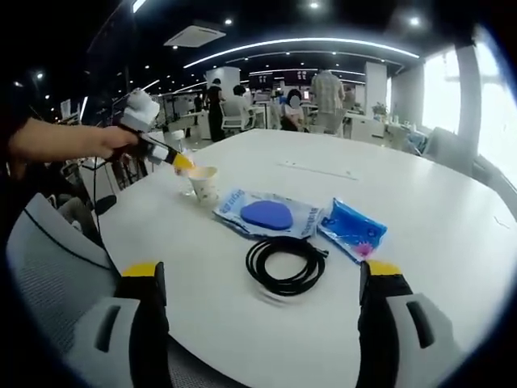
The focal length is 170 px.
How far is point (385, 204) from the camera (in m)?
0.359
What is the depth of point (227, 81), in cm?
486.7
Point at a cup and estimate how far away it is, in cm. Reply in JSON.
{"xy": [207, 175], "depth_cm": 39.4}
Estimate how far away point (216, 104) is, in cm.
323.8
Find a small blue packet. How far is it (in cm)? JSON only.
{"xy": [356, 234], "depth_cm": 27.1}
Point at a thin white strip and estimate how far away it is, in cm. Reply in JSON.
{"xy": [264, 44], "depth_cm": 303.6}
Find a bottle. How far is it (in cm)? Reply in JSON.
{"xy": [178, 145], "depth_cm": 38.8}
